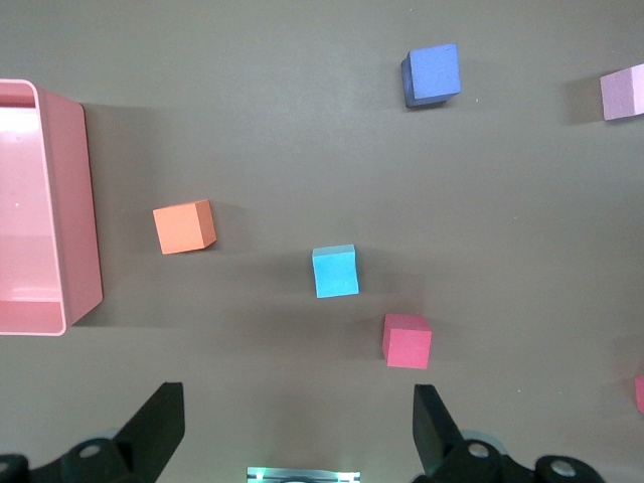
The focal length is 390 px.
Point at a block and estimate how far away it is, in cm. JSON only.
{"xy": [184, 225], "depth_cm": 52.5}
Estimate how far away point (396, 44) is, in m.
0.533
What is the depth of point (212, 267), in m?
0.601
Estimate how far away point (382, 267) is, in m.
0.597
